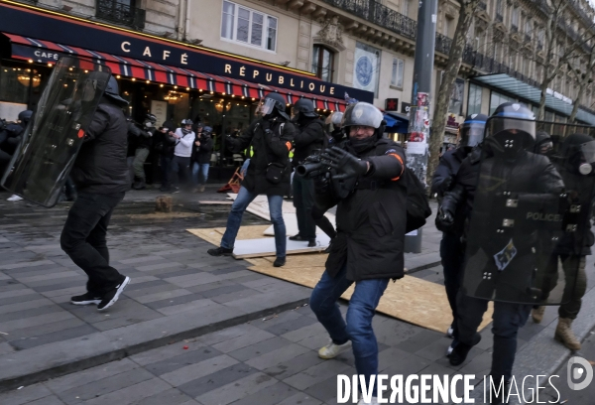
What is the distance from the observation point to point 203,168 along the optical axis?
13156 mm

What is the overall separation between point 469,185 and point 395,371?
4.59 feet

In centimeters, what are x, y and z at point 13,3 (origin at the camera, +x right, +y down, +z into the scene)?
(-566, -396, 1082)

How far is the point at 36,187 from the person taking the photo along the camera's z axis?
423cm

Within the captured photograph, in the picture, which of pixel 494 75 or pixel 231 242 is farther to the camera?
pixel 494 75

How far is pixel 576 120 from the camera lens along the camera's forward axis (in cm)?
4072

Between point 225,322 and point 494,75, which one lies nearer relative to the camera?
point 225,322

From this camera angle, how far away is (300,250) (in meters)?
6.98

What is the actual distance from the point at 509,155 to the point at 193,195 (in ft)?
33.5

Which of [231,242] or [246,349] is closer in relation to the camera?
[246,349]

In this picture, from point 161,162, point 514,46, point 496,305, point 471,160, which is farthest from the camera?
point 514,46

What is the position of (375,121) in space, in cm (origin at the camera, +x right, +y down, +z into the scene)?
(46, -48, 321)

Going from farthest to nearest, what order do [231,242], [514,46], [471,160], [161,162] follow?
[514,46]
[161,162]
[231,242]
[471,160]

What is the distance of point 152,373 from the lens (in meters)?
3.49

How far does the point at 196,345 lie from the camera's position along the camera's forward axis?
4004 millimetres

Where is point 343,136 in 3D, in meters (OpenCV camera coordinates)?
(0.55, -0.78, 6.44)

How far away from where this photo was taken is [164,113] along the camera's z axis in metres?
14.5

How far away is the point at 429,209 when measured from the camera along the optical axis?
336 cm

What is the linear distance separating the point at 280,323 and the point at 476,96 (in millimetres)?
29030

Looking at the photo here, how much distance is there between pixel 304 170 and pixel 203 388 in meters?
1.53

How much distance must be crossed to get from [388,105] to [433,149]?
5992 millimetres

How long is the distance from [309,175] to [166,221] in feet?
20.3

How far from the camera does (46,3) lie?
11812mm
